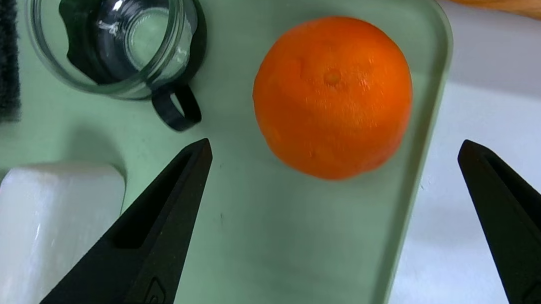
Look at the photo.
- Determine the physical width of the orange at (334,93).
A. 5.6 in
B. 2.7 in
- B
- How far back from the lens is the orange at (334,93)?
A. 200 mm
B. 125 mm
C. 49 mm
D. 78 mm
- B
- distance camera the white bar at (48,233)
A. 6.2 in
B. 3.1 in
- A
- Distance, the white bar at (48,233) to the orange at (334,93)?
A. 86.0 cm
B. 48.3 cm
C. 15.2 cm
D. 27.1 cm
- C
